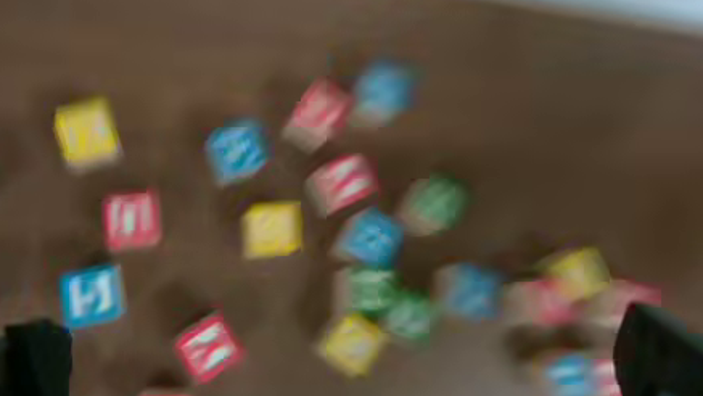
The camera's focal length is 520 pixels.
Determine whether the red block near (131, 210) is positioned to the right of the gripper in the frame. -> nope
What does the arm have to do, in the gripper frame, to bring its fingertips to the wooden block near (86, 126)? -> You'd move 153 millimetres to the left, 54 millimetres down and 236 millimetres forward.
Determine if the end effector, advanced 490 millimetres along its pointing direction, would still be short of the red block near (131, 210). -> nope
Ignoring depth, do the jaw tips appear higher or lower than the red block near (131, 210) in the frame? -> In the frame, the jaw tips appear lower than the red block near (131, 210).
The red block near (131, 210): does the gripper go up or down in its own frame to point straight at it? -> In the end effector's frame, pointing straight at the red block near (131, 210) requires the gripper to move down.
